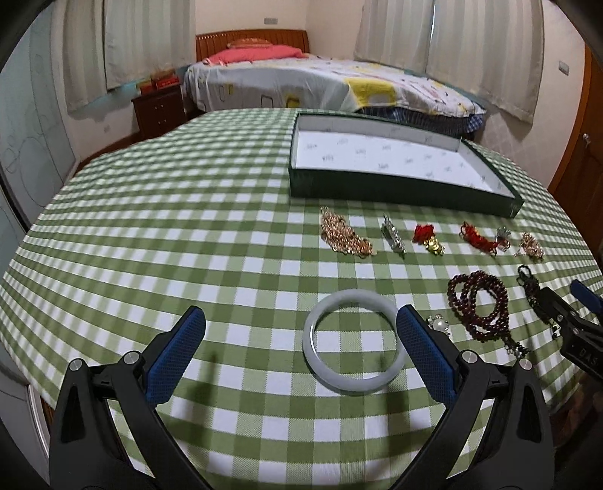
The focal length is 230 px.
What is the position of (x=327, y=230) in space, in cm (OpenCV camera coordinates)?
(2.2, -1.2, 20.4)

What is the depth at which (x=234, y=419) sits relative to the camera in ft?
0.331

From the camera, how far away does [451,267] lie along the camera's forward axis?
0.592ft

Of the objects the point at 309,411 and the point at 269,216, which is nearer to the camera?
the point at 309,411

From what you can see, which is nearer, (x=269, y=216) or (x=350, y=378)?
(x=350, y=378)

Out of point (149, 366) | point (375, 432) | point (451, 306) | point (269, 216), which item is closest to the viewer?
point (149, 366)

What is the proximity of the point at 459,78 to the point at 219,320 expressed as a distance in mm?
1988

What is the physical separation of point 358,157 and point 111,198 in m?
0.364

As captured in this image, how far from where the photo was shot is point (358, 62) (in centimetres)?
156.9

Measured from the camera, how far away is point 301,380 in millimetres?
121

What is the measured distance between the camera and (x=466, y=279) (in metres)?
0.166

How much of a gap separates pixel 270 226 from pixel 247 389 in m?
0.139

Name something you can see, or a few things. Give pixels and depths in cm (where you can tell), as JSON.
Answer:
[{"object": "green checked tablecloth", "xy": [188, 226], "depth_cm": 20.8}, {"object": "bed", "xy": [320, 83], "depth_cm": 57.5}, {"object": "pale jade bangle", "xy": [354, 380]}, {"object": "silver clip", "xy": [393, 237], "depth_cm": 19.4}, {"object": "open dark green box", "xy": [395, 188], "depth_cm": 22.2}]

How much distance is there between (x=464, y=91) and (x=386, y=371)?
1.928 metres

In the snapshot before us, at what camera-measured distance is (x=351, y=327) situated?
0.146m

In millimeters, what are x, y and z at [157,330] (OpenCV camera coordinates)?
(-103, 63, 135)

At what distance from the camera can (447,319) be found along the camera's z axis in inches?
5.75

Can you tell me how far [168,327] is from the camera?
0.452ft
